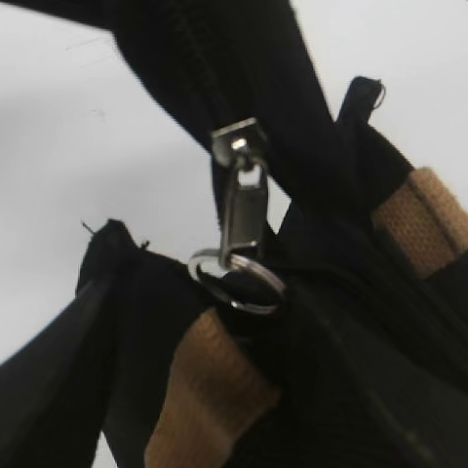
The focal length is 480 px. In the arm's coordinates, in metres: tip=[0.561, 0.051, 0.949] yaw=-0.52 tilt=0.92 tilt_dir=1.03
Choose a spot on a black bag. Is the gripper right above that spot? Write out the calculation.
Black bag: at (378, 363)
Going straight down, the gripper lands at: (202, 316)
Error right in the picture ≈ 0.027 m
Error up in the picture ≈ -0.019 m
Picture right, in the arm's axes = (cos(yaw), sin(yaw)) = (cos(-0.52), sin(-0.52)) = (0.868, -0.497)
Picture up, in the arm's axes = (-sin(yaw), cos(yaw)) = (0.497, 0.868)
Move = error right · picture right + error up · picture up = 0.027 · (0.868, -0.497) + (-0.019) · (0.497, 0.868) = (0.014, -0.030) m
Goal = tip + move = (0.561, 0.051) + (0.014, -0.030) = (0.575, 0.021) m
Length of the move = √(0.014² + (-0.030)²) = 0.033 m
Lined up (within 0.02 m)? 0.033 ≥ 0.02, so no
